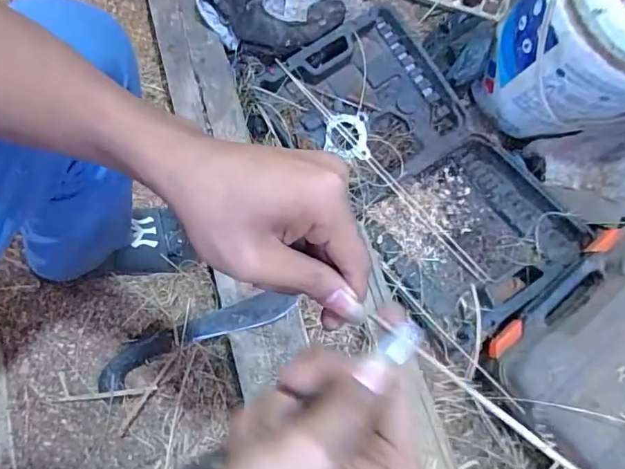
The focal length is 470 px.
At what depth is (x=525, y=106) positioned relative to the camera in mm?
915

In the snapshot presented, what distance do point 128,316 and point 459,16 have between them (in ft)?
2.97

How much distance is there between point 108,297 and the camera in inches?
28.54

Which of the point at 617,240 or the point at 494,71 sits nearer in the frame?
the point at 617,240

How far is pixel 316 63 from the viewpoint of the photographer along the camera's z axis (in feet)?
2.86

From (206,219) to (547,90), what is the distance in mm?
783

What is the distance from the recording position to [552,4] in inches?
28.30

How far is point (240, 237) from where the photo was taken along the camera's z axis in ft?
0.75

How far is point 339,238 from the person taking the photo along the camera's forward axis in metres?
0.23

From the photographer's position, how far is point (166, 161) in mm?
244

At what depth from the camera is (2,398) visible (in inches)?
26.29

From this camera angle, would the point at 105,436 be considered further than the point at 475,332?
No

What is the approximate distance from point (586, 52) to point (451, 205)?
0.973ft

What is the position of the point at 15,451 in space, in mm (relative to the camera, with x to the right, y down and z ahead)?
(-440, 322, 645)

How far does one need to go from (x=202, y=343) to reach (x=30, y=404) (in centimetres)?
27.9

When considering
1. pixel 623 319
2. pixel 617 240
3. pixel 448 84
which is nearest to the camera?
pixel 623 319

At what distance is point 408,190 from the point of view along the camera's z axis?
877 mm

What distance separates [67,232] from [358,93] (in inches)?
23.41

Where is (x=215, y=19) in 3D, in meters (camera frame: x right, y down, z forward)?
(-0.180, -0.396, 0.846)

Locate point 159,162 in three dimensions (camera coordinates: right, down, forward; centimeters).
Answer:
(-8.3, -3.9, 24.4)

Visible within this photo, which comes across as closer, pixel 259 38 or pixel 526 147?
pixel 259 38

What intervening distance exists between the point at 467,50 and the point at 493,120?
16.8cm

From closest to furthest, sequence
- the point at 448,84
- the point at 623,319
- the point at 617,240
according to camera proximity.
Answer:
the point at 623,319, the point at 617,240, the point at 448,84
